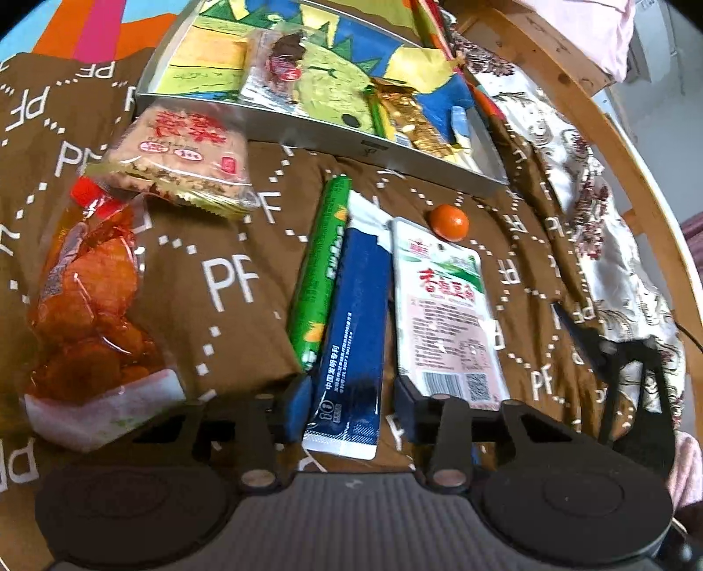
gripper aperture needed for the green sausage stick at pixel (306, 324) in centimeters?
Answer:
About 1.9 cm, judging by the image.
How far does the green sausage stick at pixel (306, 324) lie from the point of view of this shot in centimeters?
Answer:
That's 16.7 cm.
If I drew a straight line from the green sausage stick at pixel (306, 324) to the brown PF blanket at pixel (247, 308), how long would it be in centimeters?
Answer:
Straight line: 3.2 cm.
